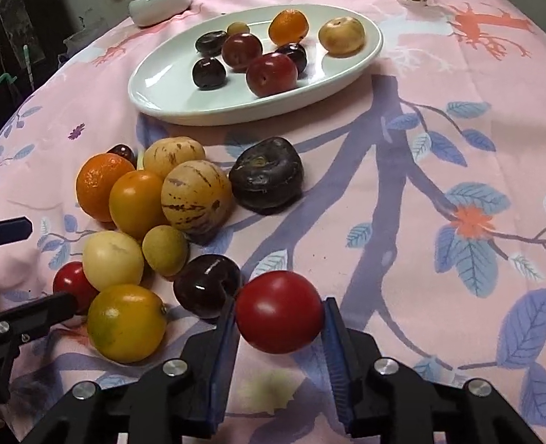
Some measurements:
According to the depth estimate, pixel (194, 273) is 14 cm from the camera.
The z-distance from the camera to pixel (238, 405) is 12 cm.
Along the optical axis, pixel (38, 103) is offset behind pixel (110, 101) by 7 cm.
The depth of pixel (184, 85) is 30 cm.
